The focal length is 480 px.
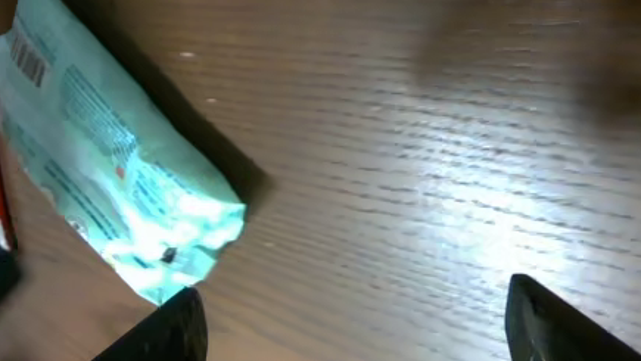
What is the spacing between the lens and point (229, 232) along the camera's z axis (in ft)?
0.580

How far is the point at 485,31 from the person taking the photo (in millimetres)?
113

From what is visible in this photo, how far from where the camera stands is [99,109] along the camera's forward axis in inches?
6.86

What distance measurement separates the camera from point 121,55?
7.22 inches

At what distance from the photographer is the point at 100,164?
182 millimetres

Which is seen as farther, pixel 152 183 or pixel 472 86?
pixel 152 183

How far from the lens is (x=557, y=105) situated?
11.1cm

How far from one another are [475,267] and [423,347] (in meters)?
0.041

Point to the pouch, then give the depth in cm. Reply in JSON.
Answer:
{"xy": [99, 165], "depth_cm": 18.3}

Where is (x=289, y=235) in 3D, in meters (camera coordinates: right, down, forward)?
(-0.011, 0.020, 0.178)

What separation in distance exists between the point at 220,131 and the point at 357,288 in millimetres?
74

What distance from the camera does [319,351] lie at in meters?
0.197

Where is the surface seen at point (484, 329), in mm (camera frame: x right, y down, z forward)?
(52, 47, 151)

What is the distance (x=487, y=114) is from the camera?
121 millimetres

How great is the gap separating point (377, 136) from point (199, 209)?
2.69 inches

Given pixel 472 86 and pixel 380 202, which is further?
pixel 380 202

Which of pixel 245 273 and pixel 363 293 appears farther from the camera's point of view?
pixel 245 273

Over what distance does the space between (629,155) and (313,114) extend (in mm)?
87
